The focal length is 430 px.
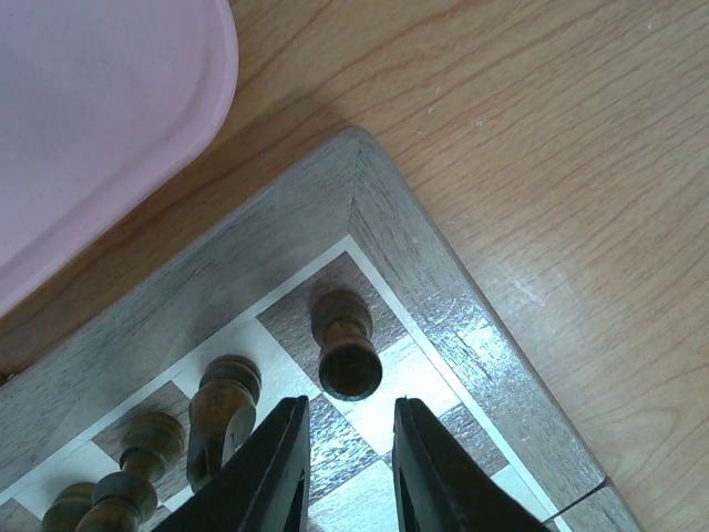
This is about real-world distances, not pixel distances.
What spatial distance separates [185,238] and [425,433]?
9.7 centimetres

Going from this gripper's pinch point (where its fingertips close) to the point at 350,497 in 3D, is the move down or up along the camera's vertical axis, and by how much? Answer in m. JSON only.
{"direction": "down", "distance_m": 0.038}

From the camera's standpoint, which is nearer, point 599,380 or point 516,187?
point 516,187

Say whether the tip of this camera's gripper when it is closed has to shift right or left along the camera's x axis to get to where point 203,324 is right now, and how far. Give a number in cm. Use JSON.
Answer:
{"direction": "left", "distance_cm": 4.1}

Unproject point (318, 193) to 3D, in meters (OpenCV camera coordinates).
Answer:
(-0.008, -0.019, 0.111)

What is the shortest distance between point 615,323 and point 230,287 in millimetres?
136

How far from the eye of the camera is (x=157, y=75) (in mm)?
120

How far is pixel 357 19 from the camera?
0.123 metres

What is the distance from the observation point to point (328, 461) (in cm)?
13.2

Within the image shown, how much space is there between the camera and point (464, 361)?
0.127 metres

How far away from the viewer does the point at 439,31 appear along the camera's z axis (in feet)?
0.411

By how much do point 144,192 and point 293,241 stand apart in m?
0.042

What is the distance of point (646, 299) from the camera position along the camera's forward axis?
6.14 inches

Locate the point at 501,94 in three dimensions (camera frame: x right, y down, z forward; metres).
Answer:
(0.046, -0.053, 0.132)

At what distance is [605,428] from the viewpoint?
0.170 m

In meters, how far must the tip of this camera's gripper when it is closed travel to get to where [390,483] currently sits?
0.055

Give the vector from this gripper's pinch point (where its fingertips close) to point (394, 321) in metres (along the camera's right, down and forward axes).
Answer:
(0.012, -0.019, 0.027)

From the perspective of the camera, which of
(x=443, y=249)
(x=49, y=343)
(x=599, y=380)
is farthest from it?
(x=599, y=380)

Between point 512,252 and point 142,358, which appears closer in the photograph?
point 142,358

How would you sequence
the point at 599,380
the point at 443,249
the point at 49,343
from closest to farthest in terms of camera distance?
the point at 443,249 → the point at 49,343 → the point at 599,380

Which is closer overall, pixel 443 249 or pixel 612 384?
pixel 443 249

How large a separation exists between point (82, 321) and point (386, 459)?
106mm

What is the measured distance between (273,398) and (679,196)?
0.150 meters

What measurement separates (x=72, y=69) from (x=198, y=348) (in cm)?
8.4

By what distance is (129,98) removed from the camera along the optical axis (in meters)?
0.121

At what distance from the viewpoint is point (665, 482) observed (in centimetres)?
18.1

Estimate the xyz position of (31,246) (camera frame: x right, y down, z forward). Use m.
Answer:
(-0.095, -0.006, 0.128)
